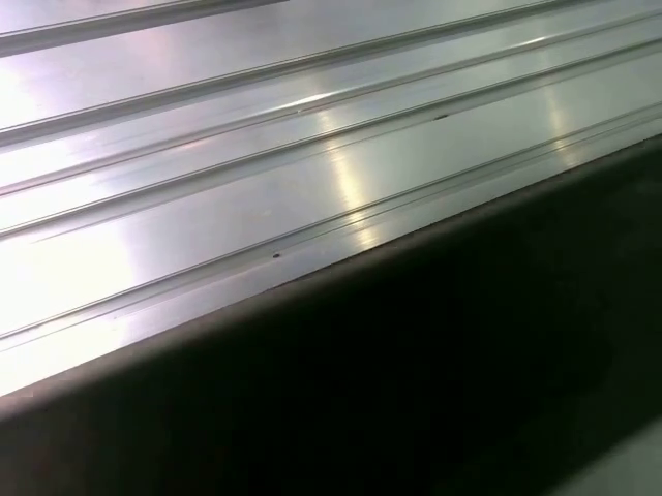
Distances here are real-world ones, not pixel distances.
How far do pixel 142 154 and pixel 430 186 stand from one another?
5.61 inches

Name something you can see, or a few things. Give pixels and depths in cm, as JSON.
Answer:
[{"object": "ribbed metal table", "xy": [309, 154], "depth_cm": 20.3}]

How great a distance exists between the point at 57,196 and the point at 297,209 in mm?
103

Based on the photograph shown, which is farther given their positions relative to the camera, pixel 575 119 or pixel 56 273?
pixel 575 119

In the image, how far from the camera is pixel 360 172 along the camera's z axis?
0.210 metres

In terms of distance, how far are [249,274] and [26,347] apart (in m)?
0.097

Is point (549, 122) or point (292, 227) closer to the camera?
point (292, 227)

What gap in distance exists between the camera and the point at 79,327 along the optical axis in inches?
6.92

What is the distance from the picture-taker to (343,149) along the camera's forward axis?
0.208 m

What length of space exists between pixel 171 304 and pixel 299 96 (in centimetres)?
11.5

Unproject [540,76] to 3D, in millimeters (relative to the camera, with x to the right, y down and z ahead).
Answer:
(124, -103, 238)

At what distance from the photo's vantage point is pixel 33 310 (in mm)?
172

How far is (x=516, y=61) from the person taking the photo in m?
0.231

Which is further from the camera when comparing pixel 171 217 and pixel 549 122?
pixel 549 122

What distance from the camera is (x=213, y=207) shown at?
0.624 feet

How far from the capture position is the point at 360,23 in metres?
0.210

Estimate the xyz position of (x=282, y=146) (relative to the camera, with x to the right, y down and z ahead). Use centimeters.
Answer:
(-2.2, -5.1, 19.7)

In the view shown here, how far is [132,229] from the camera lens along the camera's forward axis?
0.181 m
